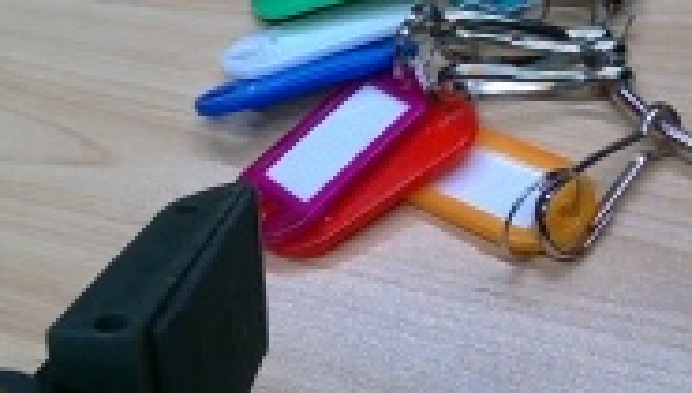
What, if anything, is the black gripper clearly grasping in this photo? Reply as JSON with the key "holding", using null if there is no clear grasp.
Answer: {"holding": null}
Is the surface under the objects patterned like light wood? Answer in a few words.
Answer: Yes, light wood grain.
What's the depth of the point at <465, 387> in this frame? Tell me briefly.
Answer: Depth: 0.126 metres.
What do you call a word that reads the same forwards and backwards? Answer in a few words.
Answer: A palindrome.
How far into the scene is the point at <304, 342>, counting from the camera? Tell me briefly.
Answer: Depth: 0.138 metres.
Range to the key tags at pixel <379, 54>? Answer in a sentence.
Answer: It's roughly 0.168 metres from the lens.
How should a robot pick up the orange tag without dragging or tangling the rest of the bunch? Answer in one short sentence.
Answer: Grip it gently by its flat edges and lift slowly, since it is linked to metal rings.
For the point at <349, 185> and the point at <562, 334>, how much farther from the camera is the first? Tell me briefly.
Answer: Around 0.021 metres deeper.
